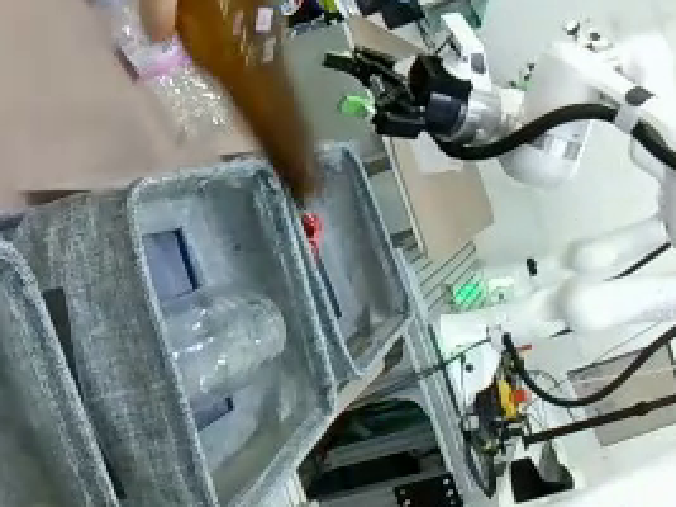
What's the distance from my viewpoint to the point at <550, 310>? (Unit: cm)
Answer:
206.8 centimeters
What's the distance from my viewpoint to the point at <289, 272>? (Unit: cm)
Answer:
76.3 centimeters
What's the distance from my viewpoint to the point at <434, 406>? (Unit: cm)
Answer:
206.7 centimeters
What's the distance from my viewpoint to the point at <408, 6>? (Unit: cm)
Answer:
222.7 centimeters
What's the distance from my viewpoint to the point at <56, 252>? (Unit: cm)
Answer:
50.2 centimeters
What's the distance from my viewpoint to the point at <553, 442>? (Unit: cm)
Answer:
253.9 centimeters
